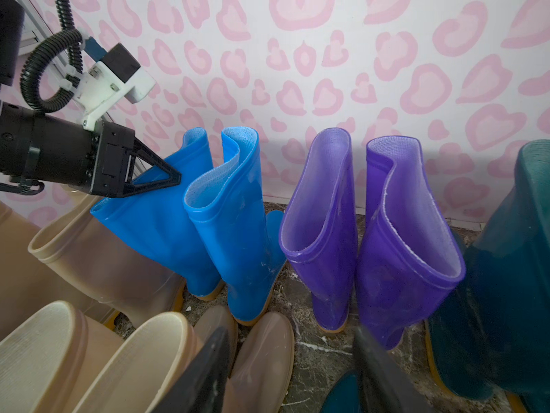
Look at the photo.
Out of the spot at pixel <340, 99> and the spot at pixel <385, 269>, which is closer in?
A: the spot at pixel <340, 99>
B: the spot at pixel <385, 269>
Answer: B
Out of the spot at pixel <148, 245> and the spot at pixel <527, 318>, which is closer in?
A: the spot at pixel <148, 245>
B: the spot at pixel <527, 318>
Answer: B
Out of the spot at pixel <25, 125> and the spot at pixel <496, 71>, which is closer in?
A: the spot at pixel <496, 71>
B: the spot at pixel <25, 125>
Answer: B
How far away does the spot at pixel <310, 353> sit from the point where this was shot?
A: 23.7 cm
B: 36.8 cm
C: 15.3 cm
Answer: B
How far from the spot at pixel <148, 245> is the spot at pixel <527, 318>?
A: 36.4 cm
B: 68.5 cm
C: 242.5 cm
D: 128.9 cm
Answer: A
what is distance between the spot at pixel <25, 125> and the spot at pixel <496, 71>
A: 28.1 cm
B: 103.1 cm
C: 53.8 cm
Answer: C
